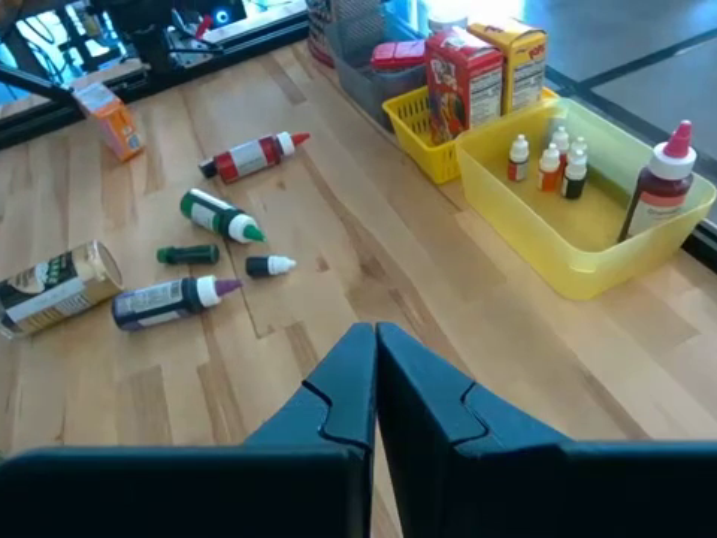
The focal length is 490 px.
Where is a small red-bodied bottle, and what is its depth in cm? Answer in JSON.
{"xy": [665, 178], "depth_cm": 34.8}
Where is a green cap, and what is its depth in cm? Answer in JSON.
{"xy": [205, 253], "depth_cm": 49.1}
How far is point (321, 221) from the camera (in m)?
0.512
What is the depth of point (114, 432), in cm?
39.0
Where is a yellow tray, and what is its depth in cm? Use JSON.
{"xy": [534, 223], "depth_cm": 37.9}
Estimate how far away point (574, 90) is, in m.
2.065
